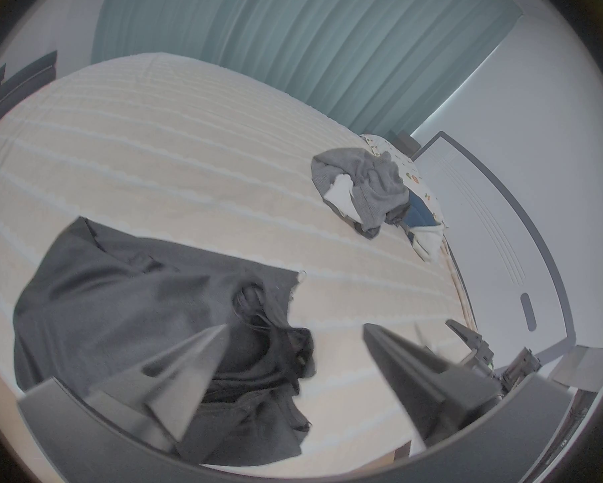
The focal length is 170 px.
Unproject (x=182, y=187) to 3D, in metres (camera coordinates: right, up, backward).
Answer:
(-0.168, 0.077, -0.208)

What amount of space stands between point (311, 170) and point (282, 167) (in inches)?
3.58

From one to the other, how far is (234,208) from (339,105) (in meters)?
1.448

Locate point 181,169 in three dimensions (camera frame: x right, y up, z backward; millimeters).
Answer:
(-185, 113, -222)

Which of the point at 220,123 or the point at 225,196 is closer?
the point at 225,196

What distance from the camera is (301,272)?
0.241 metres

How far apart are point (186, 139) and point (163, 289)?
0.284 meters

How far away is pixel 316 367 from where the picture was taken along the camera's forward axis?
17.9cm

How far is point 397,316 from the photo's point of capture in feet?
0.984

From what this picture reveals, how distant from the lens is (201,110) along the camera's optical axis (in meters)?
0.333

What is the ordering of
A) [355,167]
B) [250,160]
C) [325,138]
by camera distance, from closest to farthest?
[250,160] → [355,167] → [325,138]

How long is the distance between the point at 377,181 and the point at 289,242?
0.250 m

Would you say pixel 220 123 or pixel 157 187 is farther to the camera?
pixel 220 123

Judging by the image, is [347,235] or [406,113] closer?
[347,235]

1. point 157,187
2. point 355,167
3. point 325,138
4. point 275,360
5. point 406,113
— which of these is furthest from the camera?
point 406,113

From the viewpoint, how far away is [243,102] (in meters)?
0.476

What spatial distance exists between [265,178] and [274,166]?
55mm

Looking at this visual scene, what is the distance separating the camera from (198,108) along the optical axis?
1.085 ft

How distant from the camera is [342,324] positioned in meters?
0.230

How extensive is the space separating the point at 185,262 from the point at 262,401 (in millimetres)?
157

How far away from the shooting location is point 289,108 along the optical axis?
0.675m

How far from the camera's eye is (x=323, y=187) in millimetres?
368

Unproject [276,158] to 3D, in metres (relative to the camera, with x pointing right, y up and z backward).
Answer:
(-0.055, 0.189, -0.366)
